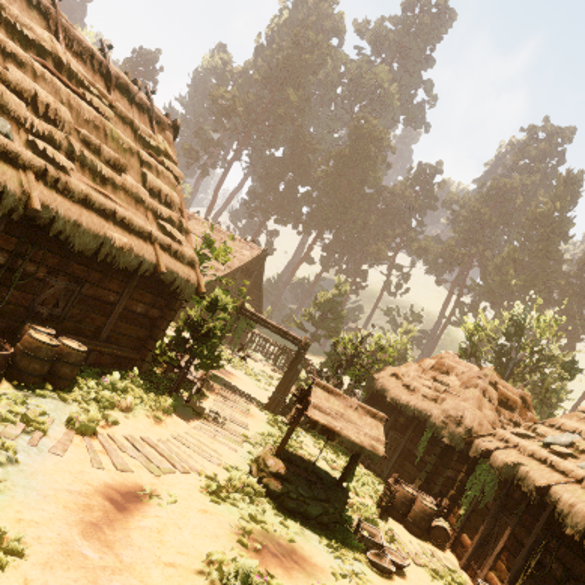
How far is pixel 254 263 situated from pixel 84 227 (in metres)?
27.1

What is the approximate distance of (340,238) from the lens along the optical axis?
214ft

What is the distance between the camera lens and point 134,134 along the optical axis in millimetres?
15708

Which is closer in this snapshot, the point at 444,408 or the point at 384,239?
the point at 444,408

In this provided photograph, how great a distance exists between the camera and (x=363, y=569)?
9.65 metres

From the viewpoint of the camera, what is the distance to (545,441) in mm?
13670

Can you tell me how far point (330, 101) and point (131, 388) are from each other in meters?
76.3

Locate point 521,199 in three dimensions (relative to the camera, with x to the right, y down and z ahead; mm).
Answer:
(31264, -12419, 65474)

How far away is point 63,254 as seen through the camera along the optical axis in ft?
39.8

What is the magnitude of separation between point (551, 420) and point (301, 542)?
1108cm

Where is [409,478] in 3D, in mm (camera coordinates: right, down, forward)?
(4688, 7438, 18047)

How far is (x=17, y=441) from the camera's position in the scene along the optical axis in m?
8.09

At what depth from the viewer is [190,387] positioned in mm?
17560

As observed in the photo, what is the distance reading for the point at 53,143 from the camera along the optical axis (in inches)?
467

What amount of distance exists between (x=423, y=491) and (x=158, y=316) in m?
11.4

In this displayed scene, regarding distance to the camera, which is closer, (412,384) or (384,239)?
(412,384)

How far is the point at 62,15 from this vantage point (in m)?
14.0

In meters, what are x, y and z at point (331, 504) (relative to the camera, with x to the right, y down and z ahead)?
(0.91, 4.93, 10.57)

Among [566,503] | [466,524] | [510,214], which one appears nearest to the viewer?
[566,503]

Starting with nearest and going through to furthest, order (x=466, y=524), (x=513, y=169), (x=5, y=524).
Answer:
1. (x=5, y=524)
2. (x=466, y=524)
3. (x=513, y=169)

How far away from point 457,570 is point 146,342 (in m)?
11.7

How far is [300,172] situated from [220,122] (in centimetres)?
1210

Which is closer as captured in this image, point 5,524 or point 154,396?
point 5,524
